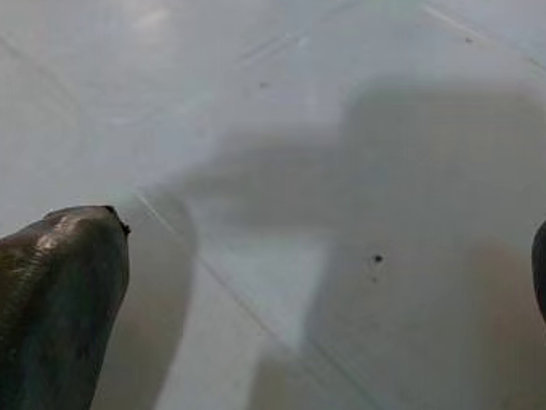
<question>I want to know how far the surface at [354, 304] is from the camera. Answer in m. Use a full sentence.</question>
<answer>The distance from the camera to the surface at [354, 304] comes out to 0.119 m.</answer>
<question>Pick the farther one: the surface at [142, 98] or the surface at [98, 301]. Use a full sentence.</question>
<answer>Between the surface at [142, 98] and the surface at [98, 301], the more distant from the lens is the surface at [142, 98].</answer>
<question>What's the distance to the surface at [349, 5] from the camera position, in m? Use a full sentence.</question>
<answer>In camera coordinates, the surface at [349, 5] has a depth of 0.195 m.</answer>
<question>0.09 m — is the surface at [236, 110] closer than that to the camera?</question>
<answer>Nope</answer>
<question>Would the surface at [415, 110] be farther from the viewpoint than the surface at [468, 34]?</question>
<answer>Nope</answer>
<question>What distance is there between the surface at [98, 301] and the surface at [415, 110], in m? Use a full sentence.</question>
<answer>The surface at [98, 301] and the surface at [415, 110] sit about 0.099 m from each other.</answer>
